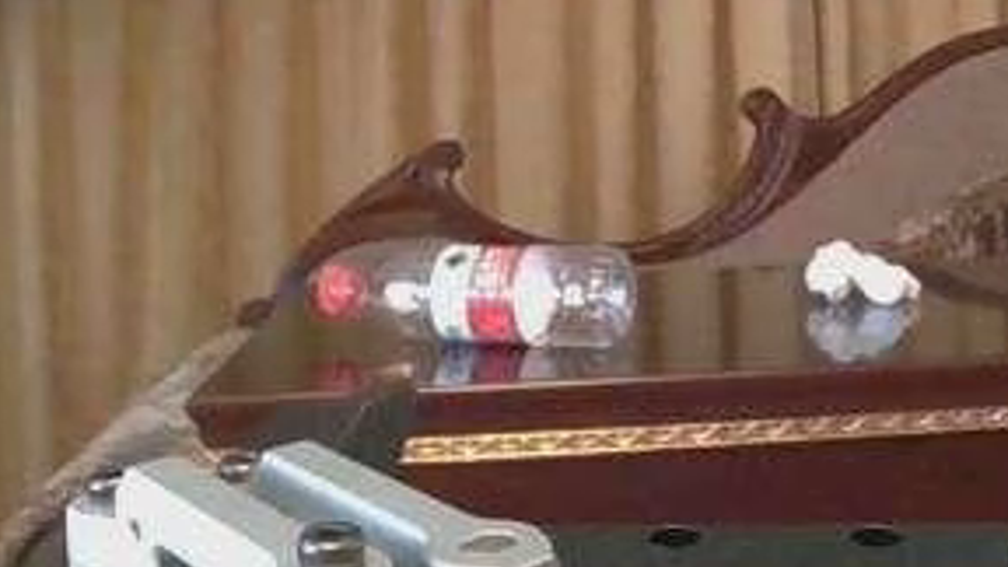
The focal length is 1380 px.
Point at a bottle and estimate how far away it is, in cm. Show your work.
Location: (470, 295)
Opposite edges: (309, 286), (631, 299)
Apparent size = √((631 − 309)² + (299 − 286)²) = 322 px
Real size ≈ 21.2 cm
Depth = focal length × real size ÷ apparent size = 1380 × 21.2 ÷ 322 = 90.9 cm
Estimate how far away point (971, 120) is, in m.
2.444
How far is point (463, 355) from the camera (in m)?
0.847
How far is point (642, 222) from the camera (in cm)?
287.5
